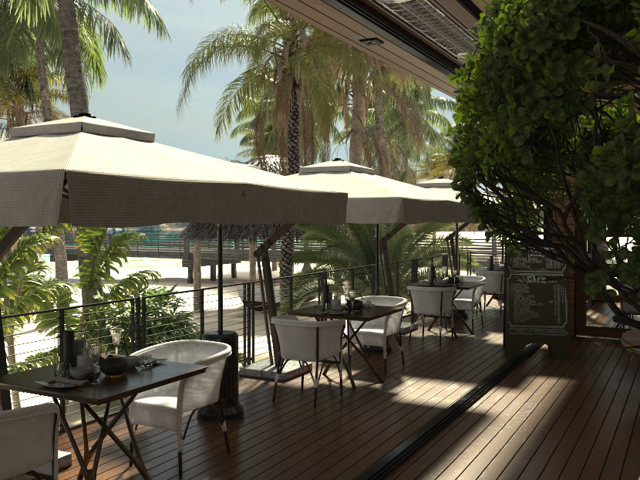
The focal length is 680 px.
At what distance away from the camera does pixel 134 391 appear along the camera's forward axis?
150 inches

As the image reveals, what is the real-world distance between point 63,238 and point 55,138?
22.8 metres

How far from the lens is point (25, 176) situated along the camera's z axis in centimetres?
266

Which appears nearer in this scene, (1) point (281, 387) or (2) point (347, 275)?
(1) point (281, 387)

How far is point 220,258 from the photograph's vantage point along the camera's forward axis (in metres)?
5.84

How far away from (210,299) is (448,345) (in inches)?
963

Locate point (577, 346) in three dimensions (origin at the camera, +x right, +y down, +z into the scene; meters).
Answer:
(3.44, 1.43, 9.11)

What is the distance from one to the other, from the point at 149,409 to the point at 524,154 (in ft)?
12.4

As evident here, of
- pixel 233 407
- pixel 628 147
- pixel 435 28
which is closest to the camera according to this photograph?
pixel 628 147

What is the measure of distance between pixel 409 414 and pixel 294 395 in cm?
120

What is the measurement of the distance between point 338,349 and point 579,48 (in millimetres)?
5420

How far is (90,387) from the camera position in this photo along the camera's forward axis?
383 cm

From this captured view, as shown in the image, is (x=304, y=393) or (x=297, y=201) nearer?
(x=297, y=201)

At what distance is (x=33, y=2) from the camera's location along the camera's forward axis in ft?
49.0

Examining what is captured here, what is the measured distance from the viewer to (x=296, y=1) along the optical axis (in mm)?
4036

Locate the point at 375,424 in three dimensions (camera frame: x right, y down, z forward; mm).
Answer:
(463, 1521, 5656)

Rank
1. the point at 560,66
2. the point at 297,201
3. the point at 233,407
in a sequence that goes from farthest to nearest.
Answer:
the point at 233,407 > the point at 297,201 > the point at 560,66

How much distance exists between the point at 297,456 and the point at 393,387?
2.22m

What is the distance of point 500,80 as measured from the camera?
1.53 metres

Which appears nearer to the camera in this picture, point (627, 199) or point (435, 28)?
point (627, 199)

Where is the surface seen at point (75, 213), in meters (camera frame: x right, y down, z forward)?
(-0.93, -0.10, 2.60)

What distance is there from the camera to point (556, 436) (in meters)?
5.33

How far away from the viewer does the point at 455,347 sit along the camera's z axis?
9.05 meters
